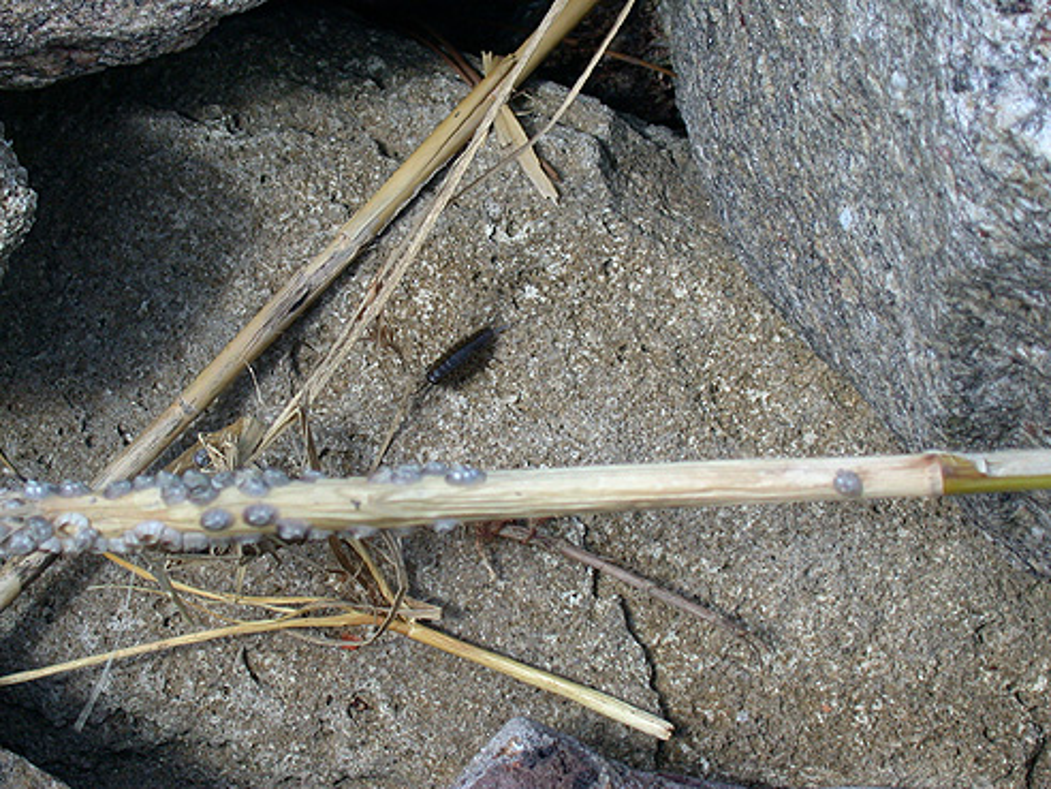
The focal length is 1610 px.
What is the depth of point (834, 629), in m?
0.26
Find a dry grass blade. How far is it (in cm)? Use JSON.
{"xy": [541, 678], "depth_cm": 25.6}
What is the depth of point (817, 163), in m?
0.24
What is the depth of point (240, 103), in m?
0.28
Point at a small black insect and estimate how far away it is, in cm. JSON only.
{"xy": [464, 358], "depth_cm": 26.3}
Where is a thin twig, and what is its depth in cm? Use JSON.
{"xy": [620, 576], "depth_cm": 25.8}
